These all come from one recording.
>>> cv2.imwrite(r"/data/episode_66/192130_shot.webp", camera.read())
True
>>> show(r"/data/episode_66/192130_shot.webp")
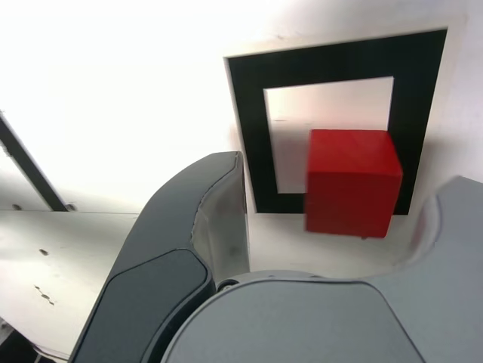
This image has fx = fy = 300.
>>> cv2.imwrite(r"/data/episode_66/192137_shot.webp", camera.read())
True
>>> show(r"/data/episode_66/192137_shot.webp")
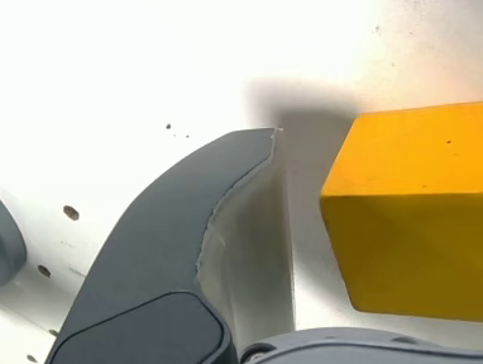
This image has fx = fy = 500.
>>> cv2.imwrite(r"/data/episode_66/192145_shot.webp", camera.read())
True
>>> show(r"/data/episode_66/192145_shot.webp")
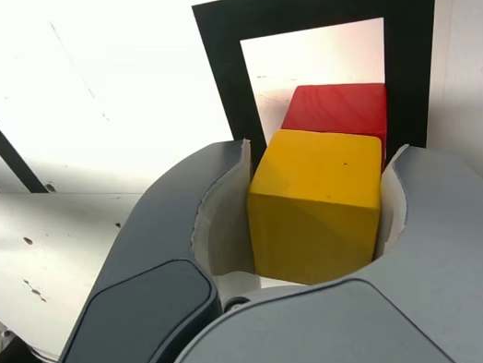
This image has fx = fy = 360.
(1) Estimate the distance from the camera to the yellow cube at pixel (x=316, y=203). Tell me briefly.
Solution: About 10.0 cm.
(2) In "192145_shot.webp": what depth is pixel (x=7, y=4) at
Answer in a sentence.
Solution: I'd estimate 18.4 cm.
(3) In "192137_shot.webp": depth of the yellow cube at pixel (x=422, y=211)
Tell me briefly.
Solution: About 10.5 cm.
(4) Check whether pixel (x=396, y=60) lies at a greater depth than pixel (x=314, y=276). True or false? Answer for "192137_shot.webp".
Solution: false
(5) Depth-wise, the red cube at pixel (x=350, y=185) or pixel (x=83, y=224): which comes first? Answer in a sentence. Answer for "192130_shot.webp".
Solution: The red cube at pixel (x=350, y=185) is in front.
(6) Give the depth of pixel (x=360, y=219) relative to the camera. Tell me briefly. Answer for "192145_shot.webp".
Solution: 9.8 cm.
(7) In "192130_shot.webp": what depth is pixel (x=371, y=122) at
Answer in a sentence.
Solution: I'd estimate 15.2 cm.
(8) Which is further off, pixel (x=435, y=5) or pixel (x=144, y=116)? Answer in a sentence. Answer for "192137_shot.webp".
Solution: I'd go with pixel (x=144, y=116).
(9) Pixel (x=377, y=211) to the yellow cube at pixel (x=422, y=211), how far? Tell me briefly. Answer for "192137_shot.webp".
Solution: 1.0 cm
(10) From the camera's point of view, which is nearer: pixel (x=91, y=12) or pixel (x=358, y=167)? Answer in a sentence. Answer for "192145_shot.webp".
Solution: It's pixel (x=358, y=167).
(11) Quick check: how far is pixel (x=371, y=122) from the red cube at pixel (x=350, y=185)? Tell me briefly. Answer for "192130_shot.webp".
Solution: Close to 4.3 cm.
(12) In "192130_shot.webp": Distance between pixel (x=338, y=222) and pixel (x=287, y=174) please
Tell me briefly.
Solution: Straight line: 5.0 cm.
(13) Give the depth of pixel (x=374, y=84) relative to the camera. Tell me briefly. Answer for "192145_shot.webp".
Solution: Maybe 15.7 cm.
